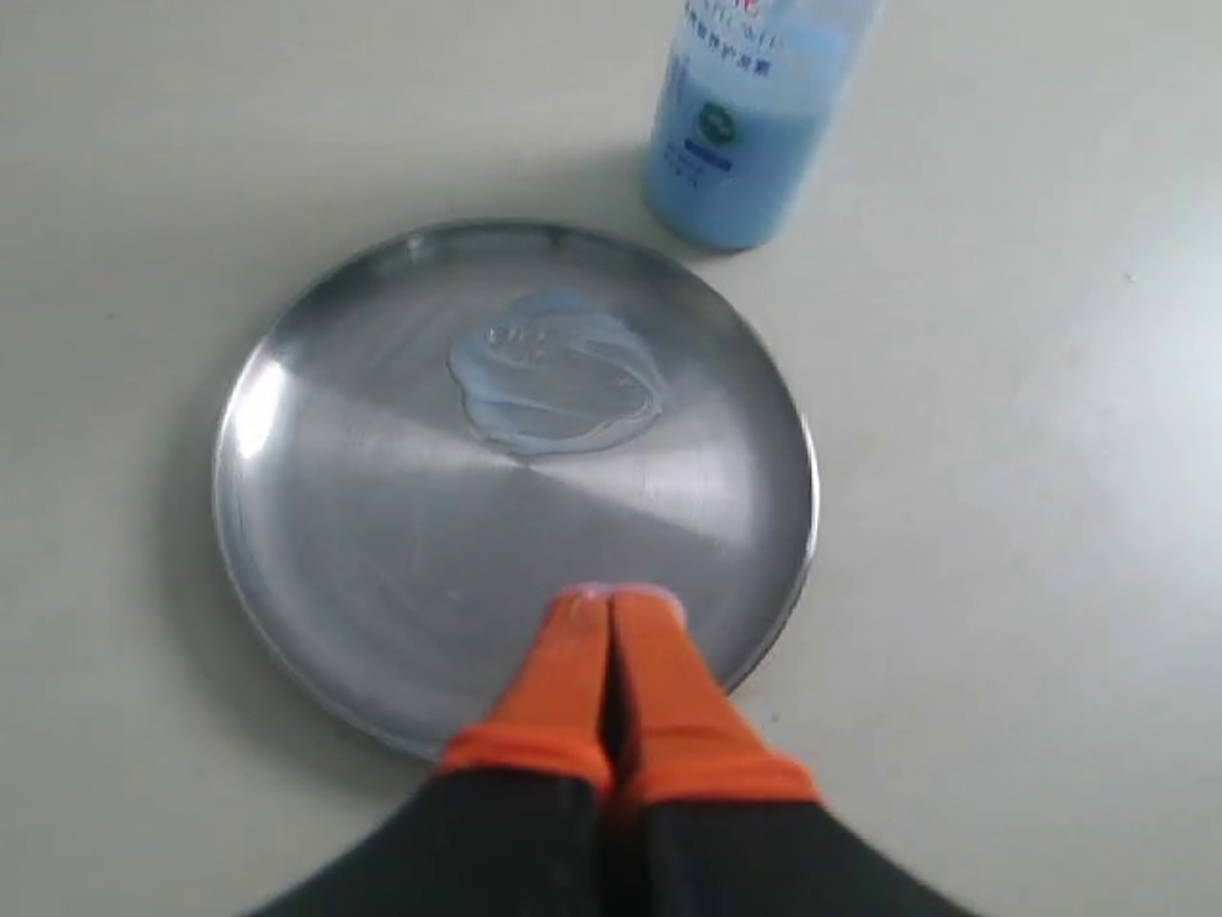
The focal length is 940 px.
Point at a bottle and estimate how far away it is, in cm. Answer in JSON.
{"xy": [757, 67], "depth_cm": 39.8}
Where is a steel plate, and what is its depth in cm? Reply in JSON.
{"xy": [396, 549], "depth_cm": 39.2}
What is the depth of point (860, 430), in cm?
45.5
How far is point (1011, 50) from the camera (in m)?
0.613
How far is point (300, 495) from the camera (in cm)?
39.7
